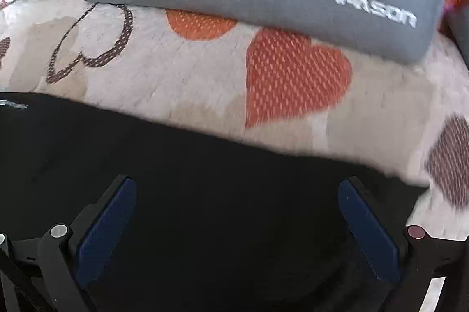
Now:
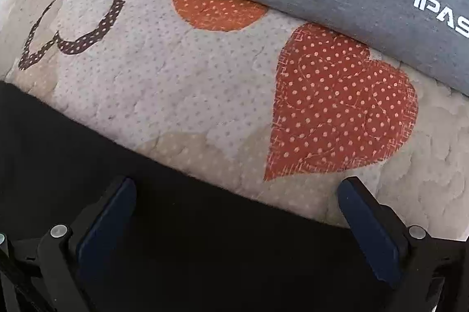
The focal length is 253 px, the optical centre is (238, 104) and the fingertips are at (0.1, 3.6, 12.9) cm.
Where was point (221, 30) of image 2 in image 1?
[206, 39]
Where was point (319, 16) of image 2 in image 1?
[270, 21]
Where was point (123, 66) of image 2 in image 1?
[139, 70]
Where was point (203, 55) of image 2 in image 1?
[196, 55]
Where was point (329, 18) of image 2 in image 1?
[277, 21]
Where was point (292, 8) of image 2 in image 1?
[251, 18]
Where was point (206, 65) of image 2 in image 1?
[198, 61]
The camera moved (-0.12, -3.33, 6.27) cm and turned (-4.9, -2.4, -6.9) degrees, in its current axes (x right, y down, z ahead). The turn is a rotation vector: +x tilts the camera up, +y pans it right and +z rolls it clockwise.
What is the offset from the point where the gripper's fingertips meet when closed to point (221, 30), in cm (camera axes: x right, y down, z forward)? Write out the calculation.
Same point in image 1: (206, 39)
Lens distortion: too large to triangulate
Depth ≈ 14.6 cm
Right of the camera = (x - centre x) × depth / focal length = (221 - 238) × 14.6 / 253 = -1.0 cm
Down from the camera = (y - centre y) × depth / focal length = (30 - 104) × 14.6 / 253 = -4.3 cm
Offset = (right, down, depth) - fingertips = (-1.0, -4.3, 14.6) - (0.1, 3.6, 12.9) = (-1.1, -7.9, 1.7) cm
Between the fingers? no
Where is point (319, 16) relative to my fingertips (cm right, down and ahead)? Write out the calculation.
Same point in image 1: (270, 21)
Lens distortion: too large to triangulate
Depth ≈ 13.8 cm
Right of the camera ≈ 4.8 cm
Down from the camera ≈ -5.2 cm
Offset = (right, down, depth) - fingertips = (4.8, -5.2, 13.8) - (0.1, 3.6, 12.9) = (4.7, -8.8, 0.9) cm
Between the fingers? no
